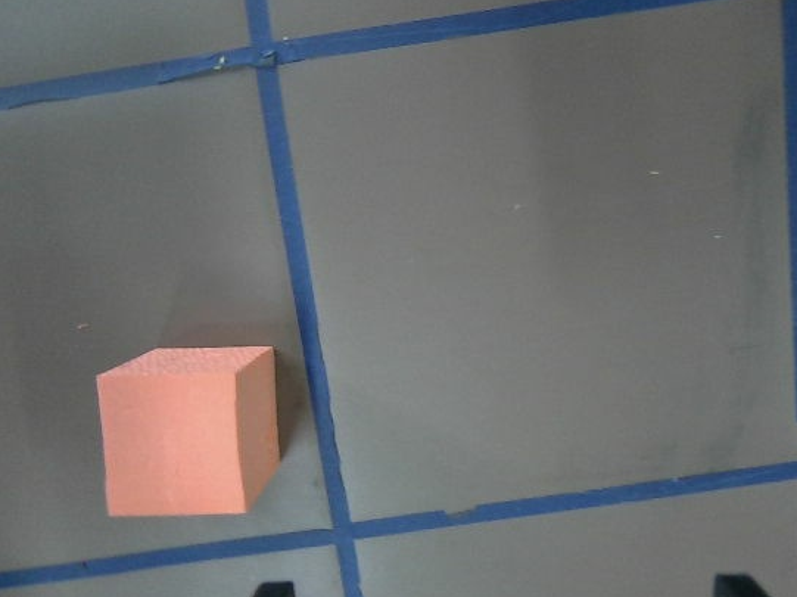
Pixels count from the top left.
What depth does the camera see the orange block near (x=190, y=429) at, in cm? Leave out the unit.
28.5
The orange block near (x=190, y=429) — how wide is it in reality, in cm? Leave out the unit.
7.8
